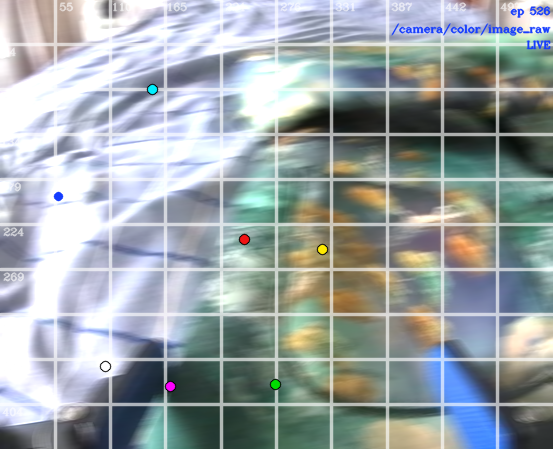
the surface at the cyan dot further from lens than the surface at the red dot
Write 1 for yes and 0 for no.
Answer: 1
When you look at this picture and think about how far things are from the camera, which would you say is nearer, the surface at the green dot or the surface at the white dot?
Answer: The closer one is the surface at the green dot.
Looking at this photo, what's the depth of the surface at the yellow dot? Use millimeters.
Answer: Its depth is about 157 mm.
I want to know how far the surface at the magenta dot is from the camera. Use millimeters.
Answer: About 108 mm.
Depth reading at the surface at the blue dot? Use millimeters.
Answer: It's 234 mm away.
